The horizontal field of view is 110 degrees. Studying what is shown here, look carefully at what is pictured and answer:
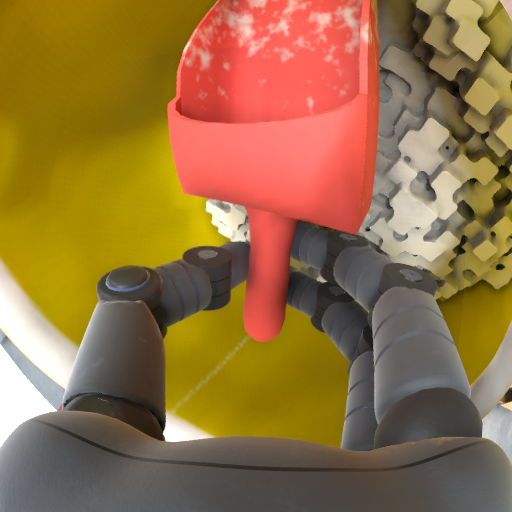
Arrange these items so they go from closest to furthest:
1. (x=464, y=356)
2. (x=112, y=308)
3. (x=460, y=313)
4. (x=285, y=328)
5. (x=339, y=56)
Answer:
(x=112, y=308) → (x=339, y=56) → (x=464, y=356) → (x=460, y=313) → (x=285, y=328)

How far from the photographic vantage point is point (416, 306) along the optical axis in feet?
0.224

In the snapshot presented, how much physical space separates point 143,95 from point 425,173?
18.8 centimetres

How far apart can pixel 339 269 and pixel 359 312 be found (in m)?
0.024

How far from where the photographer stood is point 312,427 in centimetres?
14.1

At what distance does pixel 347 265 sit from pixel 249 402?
0.407ft

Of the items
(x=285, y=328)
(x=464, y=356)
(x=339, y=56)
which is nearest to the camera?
(x=339, y=56)

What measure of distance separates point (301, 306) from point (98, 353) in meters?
0.108

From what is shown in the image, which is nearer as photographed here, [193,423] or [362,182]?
[362,182]

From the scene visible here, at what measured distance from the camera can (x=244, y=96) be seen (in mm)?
133

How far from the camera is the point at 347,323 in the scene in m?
0.115

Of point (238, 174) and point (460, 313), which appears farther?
point (460, 313)

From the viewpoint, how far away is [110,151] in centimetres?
15.2

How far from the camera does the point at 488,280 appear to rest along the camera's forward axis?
0.142 m

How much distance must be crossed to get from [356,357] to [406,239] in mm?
81

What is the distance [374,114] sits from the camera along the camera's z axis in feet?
0.271

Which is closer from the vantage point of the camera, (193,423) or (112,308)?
(112,308)

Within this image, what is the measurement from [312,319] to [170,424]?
0.353 ft

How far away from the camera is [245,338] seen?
209 mm

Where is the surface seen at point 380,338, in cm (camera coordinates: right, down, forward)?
(3.6, 2.4, 6.9)

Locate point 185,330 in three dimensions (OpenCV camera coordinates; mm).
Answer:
(-53, 57, 192)

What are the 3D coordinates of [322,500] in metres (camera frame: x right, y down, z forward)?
(0.007, 0.026, 0.019)

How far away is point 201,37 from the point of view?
0.314ft
